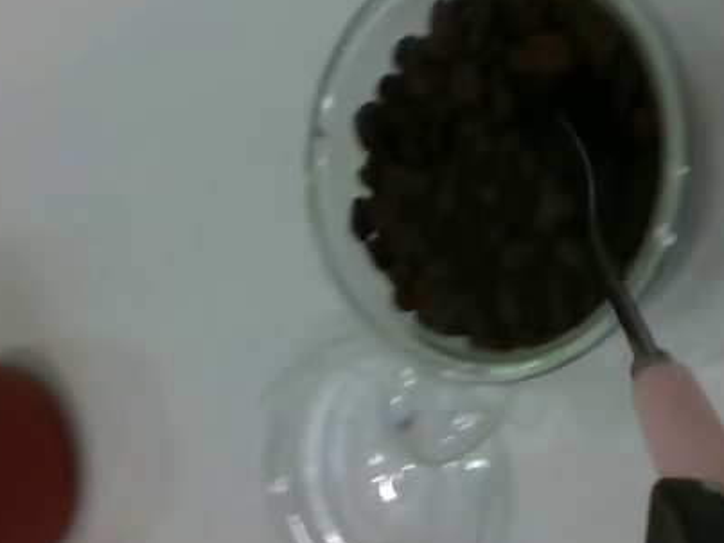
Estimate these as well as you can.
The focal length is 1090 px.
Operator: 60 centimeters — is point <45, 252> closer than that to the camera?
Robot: Yep.
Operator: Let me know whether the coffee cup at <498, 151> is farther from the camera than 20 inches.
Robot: Nope.
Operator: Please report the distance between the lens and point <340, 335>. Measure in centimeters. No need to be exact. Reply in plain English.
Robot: Point <340, 335> sits 33 centimeters from the camera.
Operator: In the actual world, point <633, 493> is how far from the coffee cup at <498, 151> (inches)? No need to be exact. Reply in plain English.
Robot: Measured in 3D, the distance from point <633, 493> to the coffee cup at <498, 151> is 4 inches.
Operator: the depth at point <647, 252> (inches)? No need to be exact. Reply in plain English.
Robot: In camera coordinates, point <647, 252> has a depth of 8 inches.
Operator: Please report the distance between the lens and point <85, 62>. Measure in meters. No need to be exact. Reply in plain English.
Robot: The z-distance from the camera to point <85, 62> is 0.41 meters.
